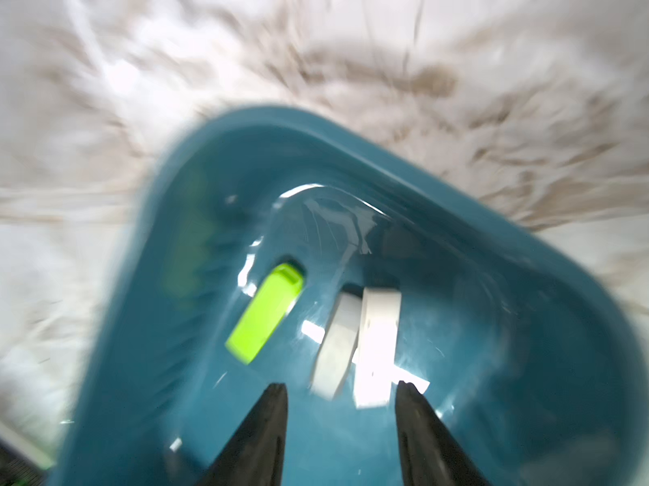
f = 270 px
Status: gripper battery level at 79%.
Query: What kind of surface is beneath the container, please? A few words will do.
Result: A pale, brown-veined, marble-like surface
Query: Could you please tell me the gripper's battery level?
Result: It is at 79%.
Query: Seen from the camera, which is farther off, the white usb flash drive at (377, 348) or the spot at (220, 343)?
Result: the spot at (220, 343)
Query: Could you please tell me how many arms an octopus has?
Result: An octopus has eight arms.
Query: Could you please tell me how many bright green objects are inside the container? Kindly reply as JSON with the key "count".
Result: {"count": 1}
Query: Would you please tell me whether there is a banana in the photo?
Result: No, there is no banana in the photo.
